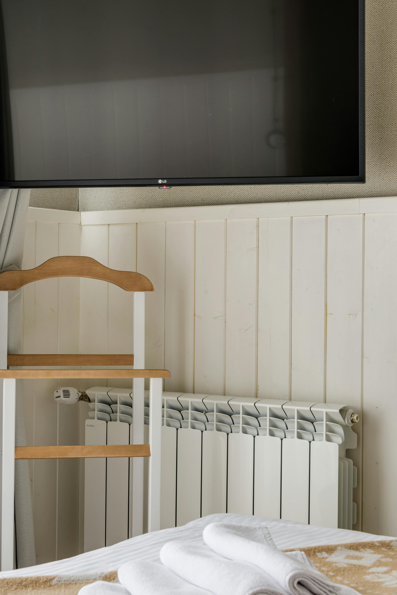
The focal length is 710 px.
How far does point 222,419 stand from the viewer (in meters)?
2.25

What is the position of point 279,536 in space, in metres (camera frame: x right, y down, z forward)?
(0.16, 0.47, 1.43)

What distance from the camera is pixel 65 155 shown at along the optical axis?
6.73 ft

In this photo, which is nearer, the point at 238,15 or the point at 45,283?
the point at 238,15

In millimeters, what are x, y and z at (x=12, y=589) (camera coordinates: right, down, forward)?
(-296, 465, 1137)

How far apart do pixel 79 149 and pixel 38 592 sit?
4.22 ft

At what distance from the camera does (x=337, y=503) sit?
205cm

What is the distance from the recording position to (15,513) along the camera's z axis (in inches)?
83.0

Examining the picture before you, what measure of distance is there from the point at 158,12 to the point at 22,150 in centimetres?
55

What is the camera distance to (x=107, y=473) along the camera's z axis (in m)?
2.45

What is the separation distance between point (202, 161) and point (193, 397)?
0.77m

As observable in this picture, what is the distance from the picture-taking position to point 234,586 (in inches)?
36.2

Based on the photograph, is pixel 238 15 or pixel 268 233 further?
pixel 268 233

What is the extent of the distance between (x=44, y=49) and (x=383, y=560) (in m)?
1.58

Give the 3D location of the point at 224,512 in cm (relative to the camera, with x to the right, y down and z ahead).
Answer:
(8, 66, 220)

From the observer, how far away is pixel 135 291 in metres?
2.19

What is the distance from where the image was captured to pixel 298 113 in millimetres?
1935

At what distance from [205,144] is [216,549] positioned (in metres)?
1.21

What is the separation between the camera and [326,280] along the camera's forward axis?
221 cm

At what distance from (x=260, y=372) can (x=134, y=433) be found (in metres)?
0.45
